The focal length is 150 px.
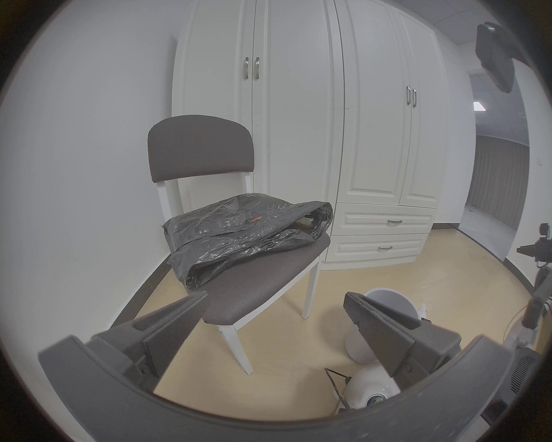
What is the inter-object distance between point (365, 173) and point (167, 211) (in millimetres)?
838

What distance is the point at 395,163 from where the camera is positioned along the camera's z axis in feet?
1.981

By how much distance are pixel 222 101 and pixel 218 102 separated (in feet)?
0.062

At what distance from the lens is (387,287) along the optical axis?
28.13 inches

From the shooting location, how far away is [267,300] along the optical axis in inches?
9.87

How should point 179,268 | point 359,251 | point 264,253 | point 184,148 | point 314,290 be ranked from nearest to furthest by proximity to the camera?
point 179,268 < point 264,253 < point 184,148 < point 314,290 < point 359,251

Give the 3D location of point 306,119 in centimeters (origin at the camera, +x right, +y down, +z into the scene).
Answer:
(13.1, -43.2, 55.0)

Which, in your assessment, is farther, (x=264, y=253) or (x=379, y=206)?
(x=379, y=206)

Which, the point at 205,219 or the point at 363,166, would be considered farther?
the point at 363,166

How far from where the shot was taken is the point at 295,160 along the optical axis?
2.055ft

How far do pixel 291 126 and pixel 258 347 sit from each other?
91.2cm

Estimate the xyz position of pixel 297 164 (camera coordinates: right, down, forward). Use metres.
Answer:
(0.095, -0.251, 0.633)

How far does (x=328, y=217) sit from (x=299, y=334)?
1.666 feet

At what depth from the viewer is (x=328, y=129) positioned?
563 millimetres

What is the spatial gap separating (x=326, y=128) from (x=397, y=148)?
391 millimetres

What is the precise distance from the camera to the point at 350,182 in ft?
2.163

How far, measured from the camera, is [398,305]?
16.05 inches

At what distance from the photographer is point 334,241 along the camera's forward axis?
2.614 feet

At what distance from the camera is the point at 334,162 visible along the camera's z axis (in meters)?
0.623

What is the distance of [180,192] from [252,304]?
0.709m

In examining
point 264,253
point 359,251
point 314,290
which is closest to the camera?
point 264,253

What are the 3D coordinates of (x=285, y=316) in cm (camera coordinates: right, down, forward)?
(4.4, 43.8, 61.4)

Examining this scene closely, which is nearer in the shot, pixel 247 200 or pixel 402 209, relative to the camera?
pixel 247 200
